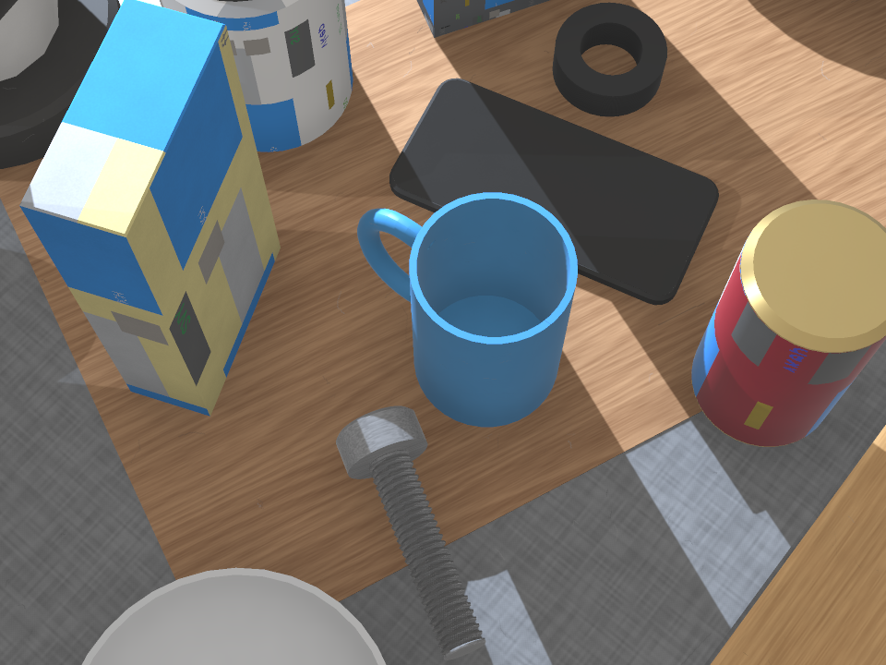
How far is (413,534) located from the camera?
1.897ft

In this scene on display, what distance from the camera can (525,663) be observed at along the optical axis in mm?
584

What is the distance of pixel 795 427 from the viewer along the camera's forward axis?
593mm

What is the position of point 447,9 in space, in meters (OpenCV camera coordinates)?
(0.002, -0.166, 0.692)

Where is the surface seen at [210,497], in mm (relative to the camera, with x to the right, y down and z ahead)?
(-105, 75, 612)

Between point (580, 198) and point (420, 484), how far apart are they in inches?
6.66

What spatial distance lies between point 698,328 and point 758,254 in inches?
4.88

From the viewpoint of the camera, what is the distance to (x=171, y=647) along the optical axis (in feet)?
1.887

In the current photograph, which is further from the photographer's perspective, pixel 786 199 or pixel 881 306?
pixel 786 199

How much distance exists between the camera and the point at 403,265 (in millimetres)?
658

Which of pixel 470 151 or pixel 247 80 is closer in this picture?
pixel 247 80

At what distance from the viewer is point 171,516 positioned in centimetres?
60.9

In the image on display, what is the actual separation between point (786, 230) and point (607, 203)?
0.146m

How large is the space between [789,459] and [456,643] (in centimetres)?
18.0

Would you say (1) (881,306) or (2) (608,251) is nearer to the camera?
(1) (881,306)

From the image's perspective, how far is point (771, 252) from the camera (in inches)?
20.66

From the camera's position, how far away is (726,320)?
554mm
